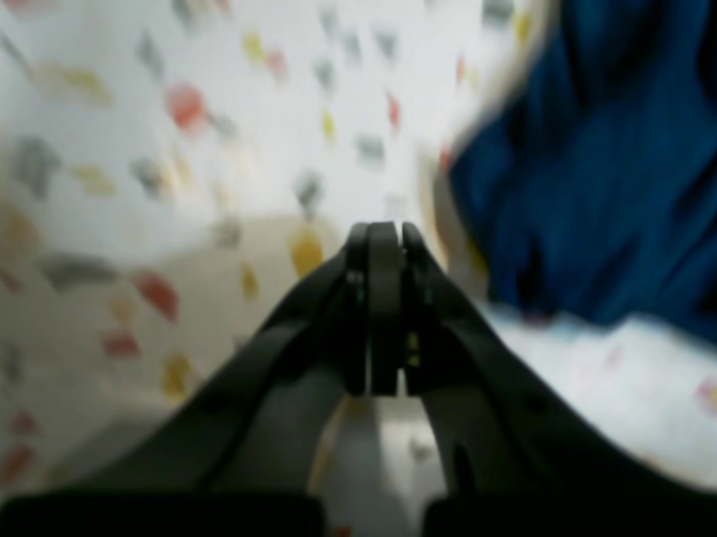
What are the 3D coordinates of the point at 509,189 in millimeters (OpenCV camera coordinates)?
(46, -24, 121)

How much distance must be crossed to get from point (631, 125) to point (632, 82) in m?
0.018

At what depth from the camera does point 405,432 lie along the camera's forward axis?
12.9 cm

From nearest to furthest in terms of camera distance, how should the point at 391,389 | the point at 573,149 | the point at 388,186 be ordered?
the point at 391,389
the point at 573,149
the point at 388,186

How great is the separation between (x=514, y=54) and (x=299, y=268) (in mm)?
109

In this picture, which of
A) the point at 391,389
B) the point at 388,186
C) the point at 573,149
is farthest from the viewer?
the point at 388,186

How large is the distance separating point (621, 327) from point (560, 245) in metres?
0.049

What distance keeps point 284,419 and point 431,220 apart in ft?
0.289

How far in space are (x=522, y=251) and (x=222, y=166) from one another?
10.1 centimetres

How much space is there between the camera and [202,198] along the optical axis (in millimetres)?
138

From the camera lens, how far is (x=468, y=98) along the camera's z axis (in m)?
0.143

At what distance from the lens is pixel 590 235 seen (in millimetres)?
113

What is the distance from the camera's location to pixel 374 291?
95 mm

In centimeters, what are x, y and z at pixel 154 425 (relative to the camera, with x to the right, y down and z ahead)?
(-6.1, 4.7, 12.4)

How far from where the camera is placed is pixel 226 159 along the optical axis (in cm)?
13.9

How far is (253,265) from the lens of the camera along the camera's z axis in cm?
13.6

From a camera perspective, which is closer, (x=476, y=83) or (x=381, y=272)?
(x=381, y=272)

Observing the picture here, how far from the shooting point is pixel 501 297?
0.415 feet

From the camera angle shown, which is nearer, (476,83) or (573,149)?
(573,149)

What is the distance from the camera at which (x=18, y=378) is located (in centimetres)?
12.7

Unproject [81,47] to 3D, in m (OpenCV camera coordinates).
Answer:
(-0.093, -0.074, 0.140)

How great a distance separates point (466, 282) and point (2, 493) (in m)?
0.145

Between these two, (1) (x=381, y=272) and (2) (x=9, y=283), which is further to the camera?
(2) (x=9, y=283)
